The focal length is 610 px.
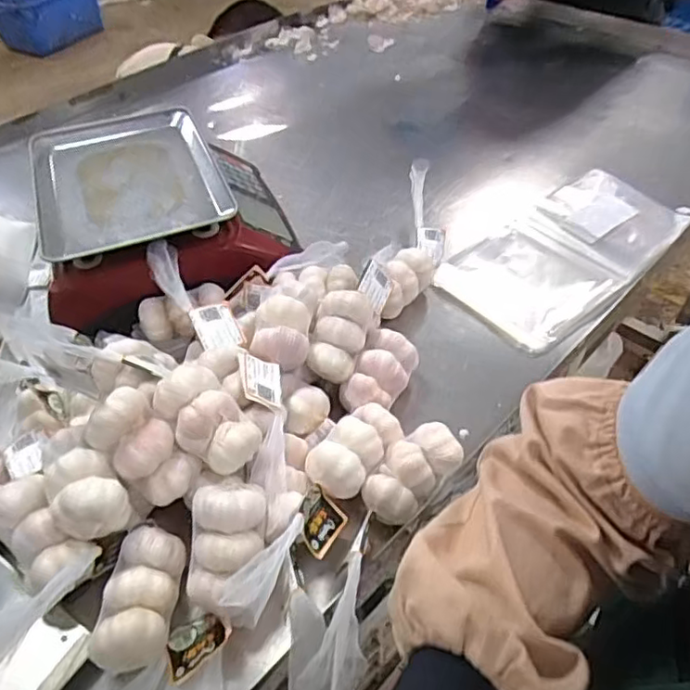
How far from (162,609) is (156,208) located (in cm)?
48.2

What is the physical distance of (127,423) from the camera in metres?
0.546

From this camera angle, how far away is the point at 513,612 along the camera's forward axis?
1.006ft

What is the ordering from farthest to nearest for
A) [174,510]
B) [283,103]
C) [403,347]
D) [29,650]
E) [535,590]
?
[283,103] > [403,347] > [174,510] > [29,650] > [535,590]

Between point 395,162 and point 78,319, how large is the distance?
60.9 centimetres

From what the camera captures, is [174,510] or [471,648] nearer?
[471,648]

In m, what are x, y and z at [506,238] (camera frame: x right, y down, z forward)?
(0.235, -0.154, 0.880)

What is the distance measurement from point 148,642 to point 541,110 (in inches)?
45.03

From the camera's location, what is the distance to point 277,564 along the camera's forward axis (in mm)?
478

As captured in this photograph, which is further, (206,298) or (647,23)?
(647,23)

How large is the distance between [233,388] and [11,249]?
1.681 feet

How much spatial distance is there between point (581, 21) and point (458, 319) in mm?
957

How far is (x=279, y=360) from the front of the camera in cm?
63.9

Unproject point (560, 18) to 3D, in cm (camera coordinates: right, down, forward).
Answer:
(47.6, -72.2, 134.1)

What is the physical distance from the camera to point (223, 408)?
562 mm

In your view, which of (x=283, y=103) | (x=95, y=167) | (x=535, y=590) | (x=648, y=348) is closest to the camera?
(x=535, y=590)

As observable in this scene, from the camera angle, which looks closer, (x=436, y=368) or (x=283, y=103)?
(x=436, y=368)

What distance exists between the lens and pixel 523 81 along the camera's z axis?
4.061ft

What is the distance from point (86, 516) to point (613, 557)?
40.8 centimetres

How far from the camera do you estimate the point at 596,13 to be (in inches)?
52.69

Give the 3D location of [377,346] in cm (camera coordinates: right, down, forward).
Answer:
(3.8, 0.2, 70.0)

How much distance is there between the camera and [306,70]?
4.369 feet

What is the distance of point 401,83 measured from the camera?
125.8 cm
